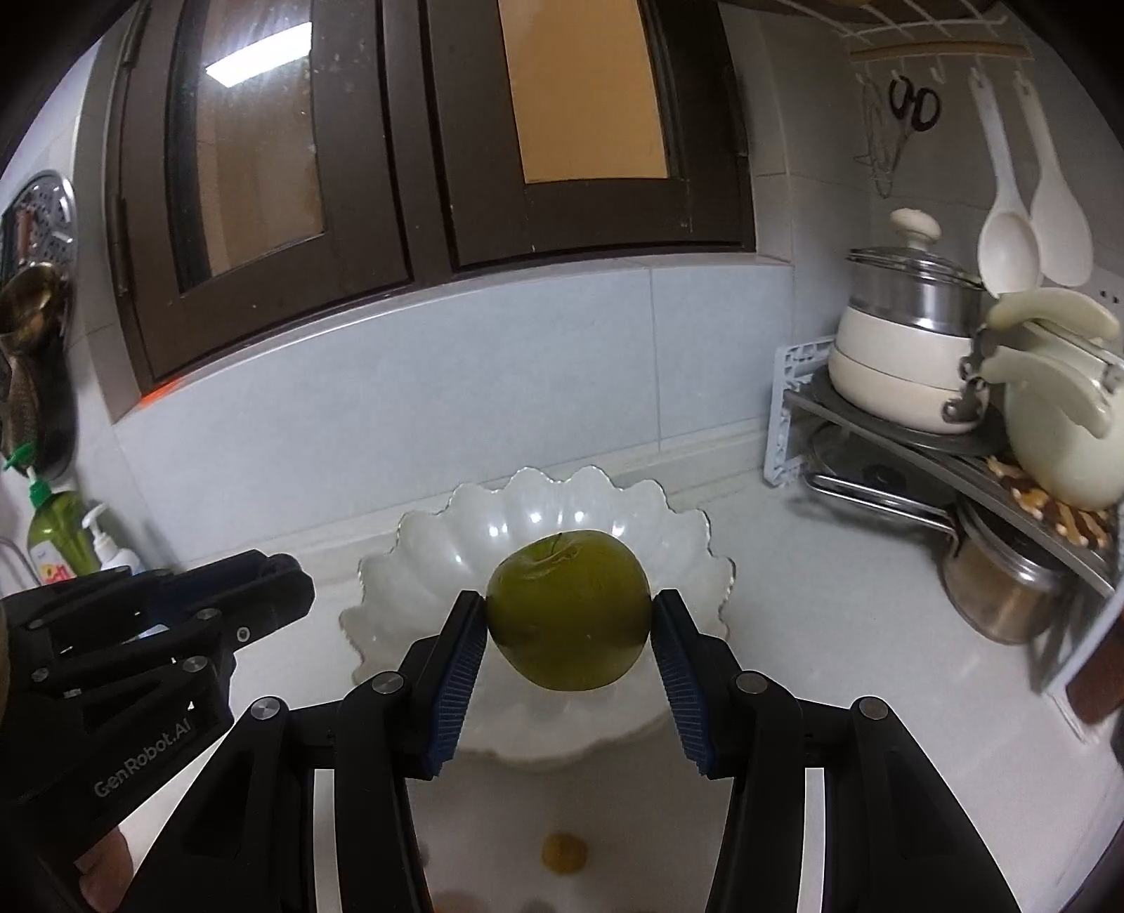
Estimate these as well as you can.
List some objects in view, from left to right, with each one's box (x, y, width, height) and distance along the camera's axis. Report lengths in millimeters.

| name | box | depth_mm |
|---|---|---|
| white scalloped bowl | [341, 466, 393, 300] | 345 |
| white pot | [828, 347, 155, 88] | 268 |
| white pot | [835, 307, 137, 85] | 253 |

